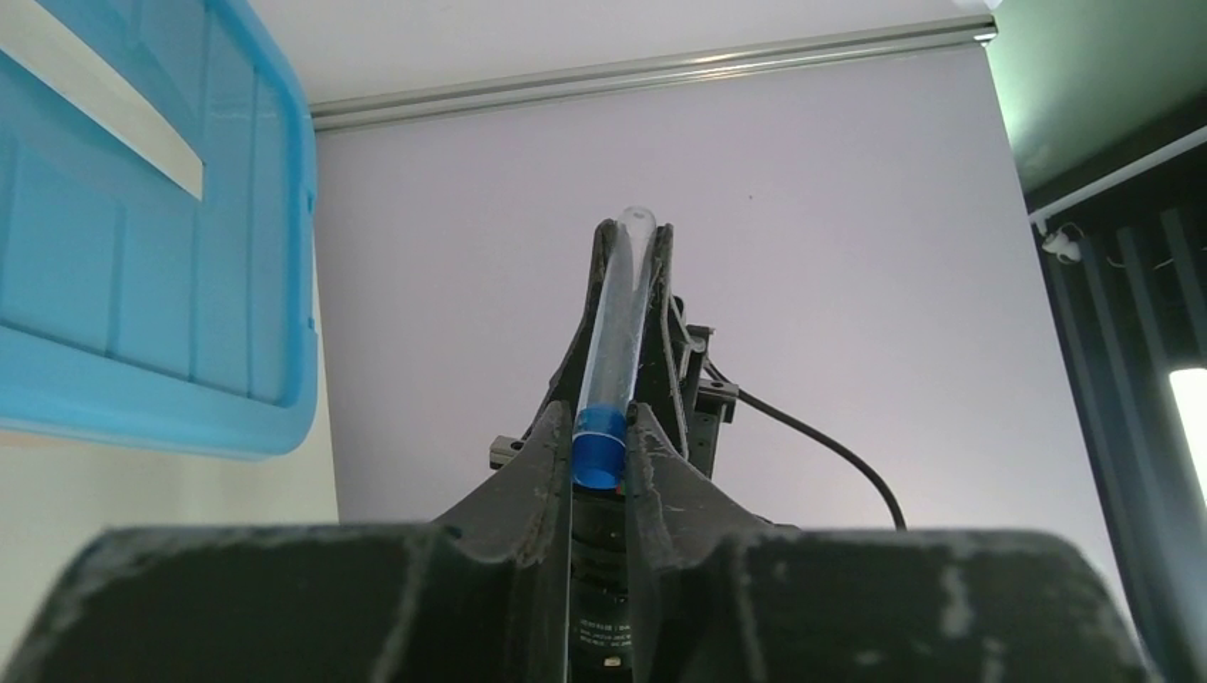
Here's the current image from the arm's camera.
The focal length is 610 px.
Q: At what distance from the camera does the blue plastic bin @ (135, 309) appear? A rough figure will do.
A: About 0.22 m.
